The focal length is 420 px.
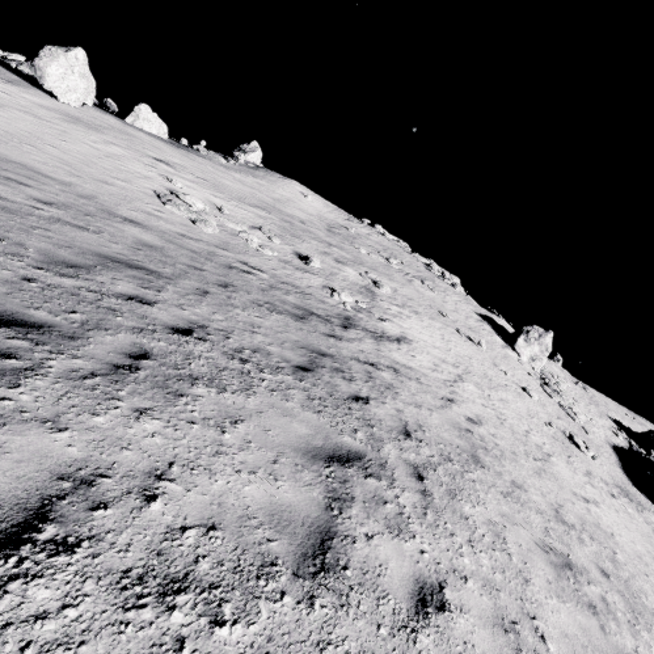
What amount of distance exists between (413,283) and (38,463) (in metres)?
31.3

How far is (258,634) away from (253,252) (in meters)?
15.1

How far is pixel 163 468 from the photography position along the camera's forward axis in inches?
145

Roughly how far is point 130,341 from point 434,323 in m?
21.2

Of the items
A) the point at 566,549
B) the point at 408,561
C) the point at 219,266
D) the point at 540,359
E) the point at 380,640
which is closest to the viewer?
the point at 380,640

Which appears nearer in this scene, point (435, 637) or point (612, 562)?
point (435, 637)

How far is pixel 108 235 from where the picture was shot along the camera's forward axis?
992cm

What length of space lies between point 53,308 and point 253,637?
4.53 metres

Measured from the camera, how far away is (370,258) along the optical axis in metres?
32.3

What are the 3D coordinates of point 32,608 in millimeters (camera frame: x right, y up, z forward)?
(-1512, -1458, 2319)

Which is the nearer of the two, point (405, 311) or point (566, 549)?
point (566, 549)

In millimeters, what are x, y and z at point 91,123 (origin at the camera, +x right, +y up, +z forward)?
(-10547, 9186, 19896)

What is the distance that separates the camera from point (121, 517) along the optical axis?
3069 mm

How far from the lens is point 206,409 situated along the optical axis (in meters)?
4.87

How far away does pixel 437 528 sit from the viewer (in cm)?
499

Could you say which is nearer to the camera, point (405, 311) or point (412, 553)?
point (412, 553)

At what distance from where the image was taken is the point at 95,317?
225 inches

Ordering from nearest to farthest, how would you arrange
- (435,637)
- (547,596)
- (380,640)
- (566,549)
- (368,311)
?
1. (380,640)
2. (435,637)
3. (547,596)
4. (566,549)
5. (368,311)

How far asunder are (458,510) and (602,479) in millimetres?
16207

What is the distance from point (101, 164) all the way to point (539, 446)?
18.9m

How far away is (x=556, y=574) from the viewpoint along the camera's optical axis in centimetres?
574

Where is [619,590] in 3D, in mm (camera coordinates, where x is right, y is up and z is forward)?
(4870, -4379, 6597)

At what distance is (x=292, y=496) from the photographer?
13.8 ft
